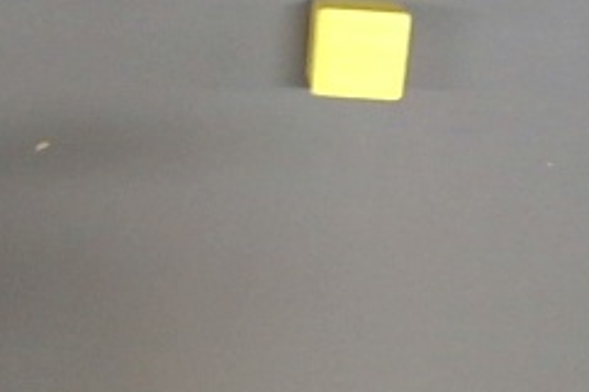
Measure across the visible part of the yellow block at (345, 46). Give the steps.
Real size: about 5.5 cm
Edge pixels: (309, 44), (408, 52)
Apparent size = sqrt((408 - 309)^2 + (52 - 44)^2) = 99 px
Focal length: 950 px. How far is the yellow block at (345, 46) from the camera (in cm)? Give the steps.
Depth = focal length * real size / apparent size = 950 * 5.5 / 99 = 52.8 cm
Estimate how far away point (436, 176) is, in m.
0.581
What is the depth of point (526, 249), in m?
0.592
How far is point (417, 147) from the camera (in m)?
0.577
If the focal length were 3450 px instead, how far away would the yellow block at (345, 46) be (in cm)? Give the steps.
Depth = focal length * real size / apparent size = 3450 * 5.5 / 99 = 191.7 cm
